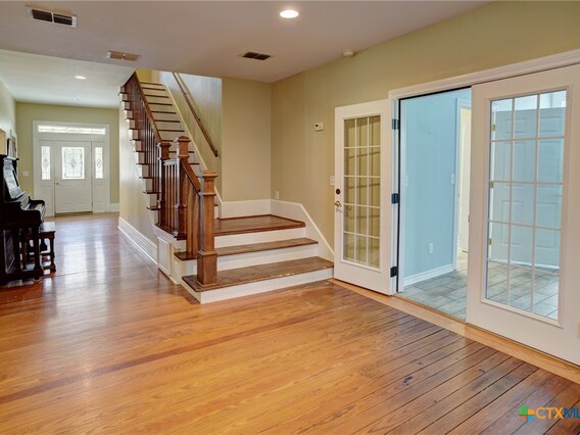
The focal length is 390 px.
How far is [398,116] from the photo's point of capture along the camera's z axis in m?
3.96

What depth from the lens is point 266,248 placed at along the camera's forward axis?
472cm

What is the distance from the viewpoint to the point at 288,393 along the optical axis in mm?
2341

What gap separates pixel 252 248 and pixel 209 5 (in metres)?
2.62

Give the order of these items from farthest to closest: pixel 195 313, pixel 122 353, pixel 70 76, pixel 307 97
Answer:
pixel 70 76, pixel 307 97, pixel 195 313, pixel 122 353

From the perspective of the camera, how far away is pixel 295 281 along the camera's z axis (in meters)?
4.47

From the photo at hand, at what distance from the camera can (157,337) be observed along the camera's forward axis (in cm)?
307

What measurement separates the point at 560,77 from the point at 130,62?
14.2 feet

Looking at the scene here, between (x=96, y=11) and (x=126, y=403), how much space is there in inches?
118

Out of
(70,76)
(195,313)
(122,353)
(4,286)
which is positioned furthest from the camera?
(70,76)

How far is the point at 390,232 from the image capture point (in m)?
4.03

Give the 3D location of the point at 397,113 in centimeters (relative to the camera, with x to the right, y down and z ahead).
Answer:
(108, -104, 395)

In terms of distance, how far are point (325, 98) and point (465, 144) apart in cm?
227

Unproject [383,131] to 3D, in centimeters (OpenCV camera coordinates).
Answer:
(95, -88, 400)

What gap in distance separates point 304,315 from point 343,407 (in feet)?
4.65

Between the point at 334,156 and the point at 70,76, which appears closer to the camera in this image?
the point at 334,156

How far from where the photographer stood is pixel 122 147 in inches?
305

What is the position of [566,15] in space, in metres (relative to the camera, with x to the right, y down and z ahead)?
(1.84, -1.35, 2.65)

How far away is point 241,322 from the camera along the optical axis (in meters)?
3.42

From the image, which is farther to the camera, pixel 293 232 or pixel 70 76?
pixel 70 76

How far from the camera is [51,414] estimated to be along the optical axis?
2084 mm

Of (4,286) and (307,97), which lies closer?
(4,286)

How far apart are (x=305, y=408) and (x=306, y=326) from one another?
117cm
